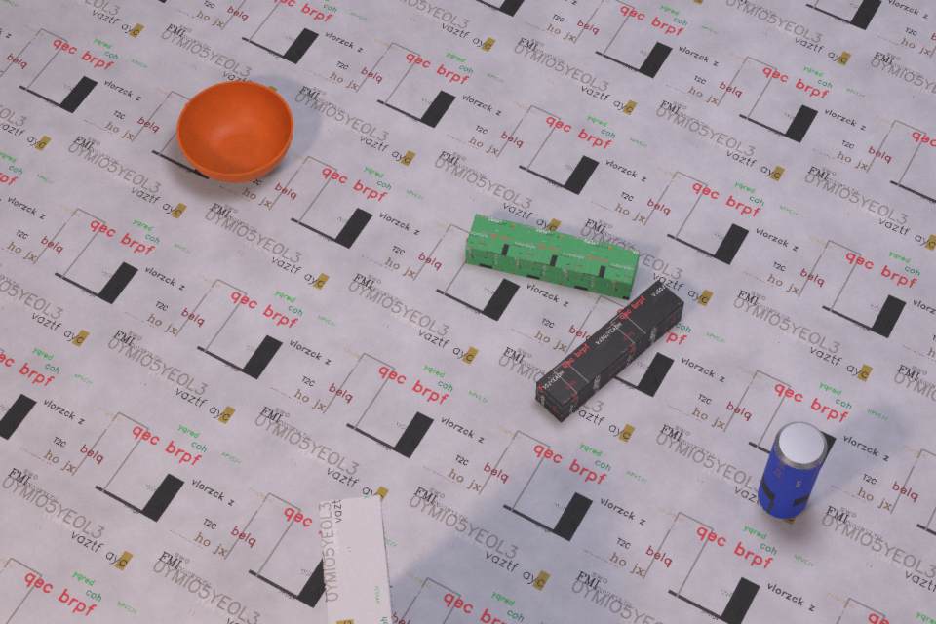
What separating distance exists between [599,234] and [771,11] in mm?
402

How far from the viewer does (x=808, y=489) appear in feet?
6.11

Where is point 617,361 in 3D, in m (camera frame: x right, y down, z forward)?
(0.164, 0.054, 1.973)

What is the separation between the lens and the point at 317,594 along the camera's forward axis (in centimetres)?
187.8

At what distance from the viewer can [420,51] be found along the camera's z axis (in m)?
2.23

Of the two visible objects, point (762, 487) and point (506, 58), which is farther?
point (506, 58)

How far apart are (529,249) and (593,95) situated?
261 mm

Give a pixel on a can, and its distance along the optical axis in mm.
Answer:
(792, 469), 1811 mm

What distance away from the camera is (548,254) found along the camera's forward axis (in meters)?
2.04

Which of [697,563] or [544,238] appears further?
[544,238]

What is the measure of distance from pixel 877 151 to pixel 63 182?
0.97m

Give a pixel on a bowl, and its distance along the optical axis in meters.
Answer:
[235, 131], 2.167 meters

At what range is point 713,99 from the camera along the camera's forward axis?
7.198 ft

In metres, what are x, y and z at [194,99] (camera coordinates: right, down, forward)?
(-0.323, -0.251, 2.131)

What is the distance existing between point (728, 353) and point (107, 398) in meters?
0.69

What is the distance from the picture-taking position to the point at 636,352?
200.0cm

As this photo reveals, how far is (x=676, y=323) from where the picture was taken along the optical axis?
203.4cm

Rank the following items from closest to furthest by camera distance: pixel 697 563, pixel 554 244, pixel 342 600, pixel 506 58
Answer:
pixel 342 600
pixel 697 563
pixel 554 244
pixel 506 58

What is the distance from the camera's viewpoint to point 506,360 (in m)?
2.02
